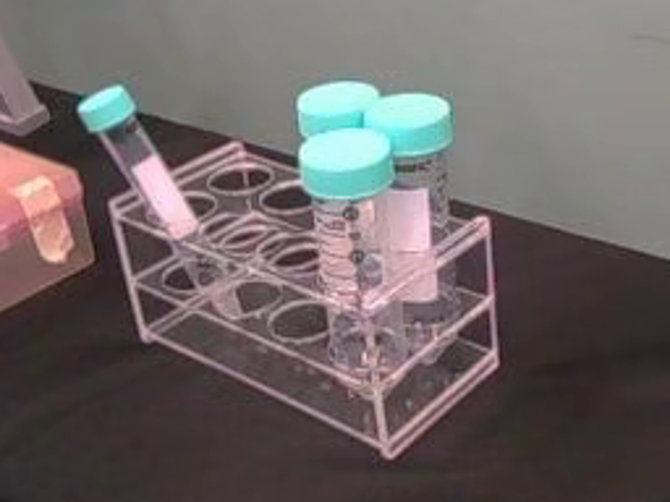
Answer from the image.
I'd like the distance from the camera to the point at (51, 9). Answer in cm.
It's about 144.5 centimetres away.
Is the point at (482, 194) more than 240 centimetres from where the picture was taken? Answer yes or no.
No.
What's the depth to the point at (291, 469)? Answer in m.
0.414 metres, roughly.
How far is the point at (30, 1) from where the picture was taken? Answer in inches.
It's 57.9 inches away.
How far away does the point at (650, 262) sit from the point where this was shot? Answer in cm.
Roughly 50.5 centimetres from the viewpoint.
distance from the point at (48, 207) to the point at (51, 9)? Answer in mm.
Just about 980 millimetres.
